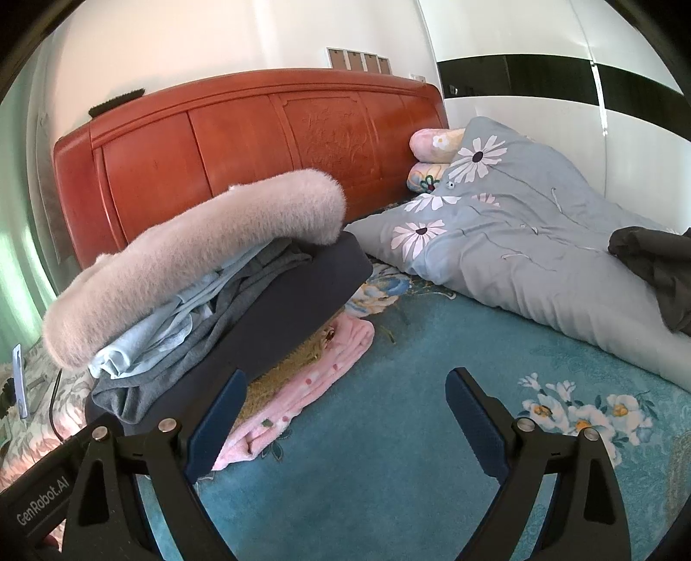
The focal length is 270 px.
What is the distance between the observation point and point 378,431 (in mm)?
275

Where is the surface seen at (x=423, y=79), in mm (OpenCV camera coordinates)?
(560, -1600, 1387)

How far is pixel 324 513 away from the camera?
0.644 feet

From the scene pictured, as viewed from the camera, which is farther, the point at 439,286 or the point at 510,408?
the point at 439,286

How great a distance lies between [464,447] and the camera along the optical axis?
0.230 m

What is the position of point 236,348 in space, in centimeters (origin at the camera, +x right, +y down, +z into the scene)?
(-10.3, 4.8, 22.6)

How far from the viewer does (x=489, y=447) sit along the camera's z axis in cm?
7.0

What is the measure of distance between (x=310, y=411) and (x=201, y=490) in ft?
0.610

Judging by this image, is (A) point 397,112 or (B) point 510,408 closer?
(B) point 510,408

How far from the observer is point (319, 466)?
247mm

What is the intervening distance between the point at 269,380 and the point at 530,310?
1.340 ft

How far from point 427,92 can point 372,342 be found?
3.631 ft

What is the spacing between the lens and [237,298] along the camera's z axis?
9.05 inches

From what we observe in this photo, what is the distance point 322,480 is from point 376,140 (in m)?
0.915

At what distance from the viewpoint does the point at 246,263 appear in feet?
0.753

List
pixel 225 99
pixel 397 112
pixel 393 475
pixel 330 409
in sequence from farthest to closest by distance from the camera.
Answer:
1. pixel 397 112
2. pixel 225 99
3. pixel 330 409
4. pixel 393 475

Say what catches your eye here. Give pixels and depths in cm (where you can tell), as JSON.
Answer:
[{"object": "grey daisy-print quilt", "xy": [518, 242], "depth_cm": 47.4}, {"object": "unfolded dark garment", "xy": [652, 263]}]

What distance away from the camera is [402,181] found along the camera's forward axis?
893 mm
